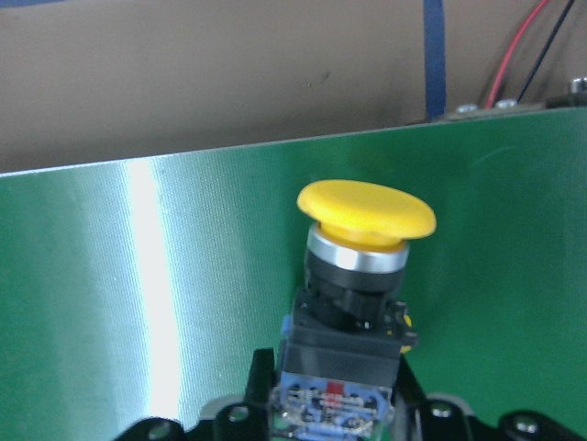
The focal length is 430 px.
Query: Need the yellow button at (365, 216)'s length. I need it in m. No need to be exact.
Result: close to 0.04 meters
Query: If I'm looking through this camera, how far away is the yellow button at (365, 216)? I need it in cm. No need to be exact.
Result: The depth is 13 centimeters.
